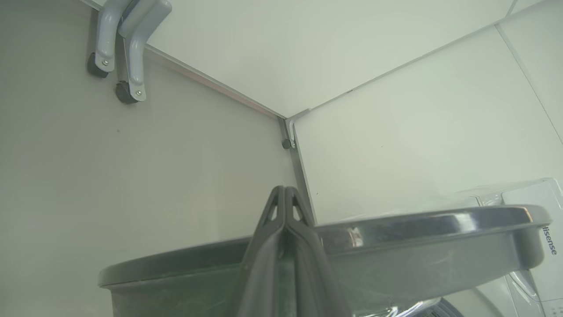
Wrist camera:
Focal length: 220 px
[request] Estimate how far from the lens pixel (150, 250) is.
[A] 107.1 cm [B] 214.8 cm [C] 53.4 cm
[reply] [C] 53.4 cm
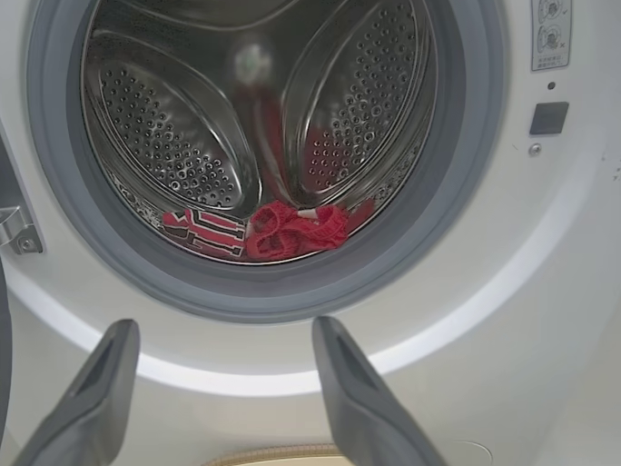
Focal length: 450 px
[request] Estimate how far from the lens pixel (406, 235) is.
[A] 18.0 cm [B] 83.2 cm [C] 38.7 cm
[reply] [C] 38.7 cm
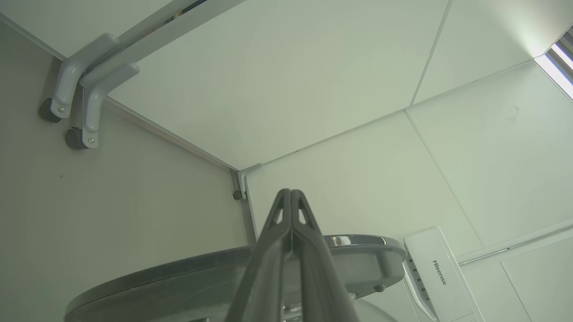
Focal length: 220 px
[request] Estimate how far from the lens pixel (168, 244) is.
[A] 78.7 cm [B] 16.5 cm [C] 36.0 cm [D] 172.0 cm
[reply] [A] 78.7 cm
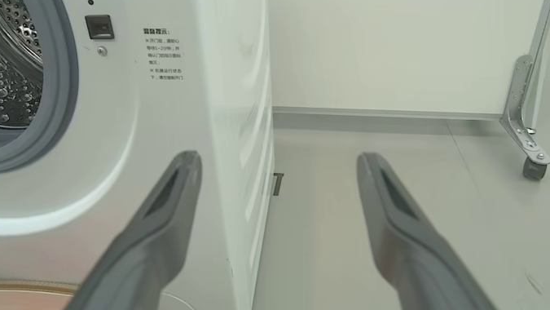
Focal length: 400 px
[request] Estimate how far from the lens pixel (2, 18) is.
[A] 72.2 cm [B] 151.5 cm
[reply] [A] 72.2 cm
